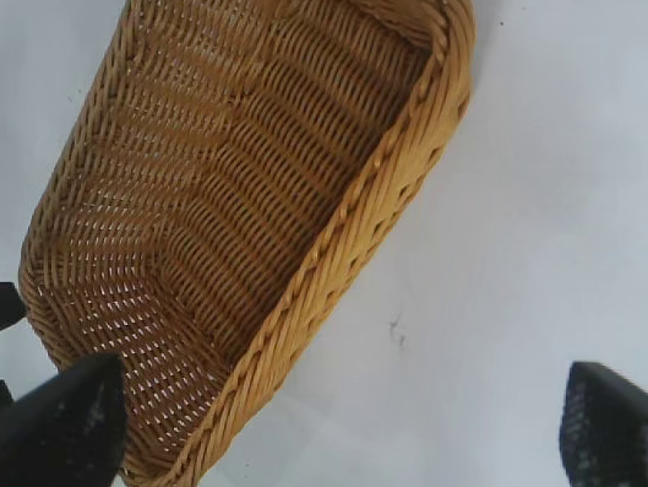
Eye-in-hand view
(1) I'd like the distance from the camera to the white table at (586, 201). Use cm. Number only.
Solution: 26.8
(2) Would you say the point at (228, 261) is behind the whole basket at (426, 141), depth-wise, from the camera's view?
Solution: yes
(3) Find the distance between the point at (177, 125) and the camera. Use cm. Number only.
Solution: 36.1
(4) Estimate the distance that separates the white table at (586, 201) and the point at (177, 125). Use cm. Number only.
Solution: 22.3
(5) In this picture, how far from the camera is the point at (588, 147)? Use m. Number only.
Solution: 0.269
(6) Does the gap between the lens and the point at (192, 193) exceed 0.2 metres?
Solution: yes
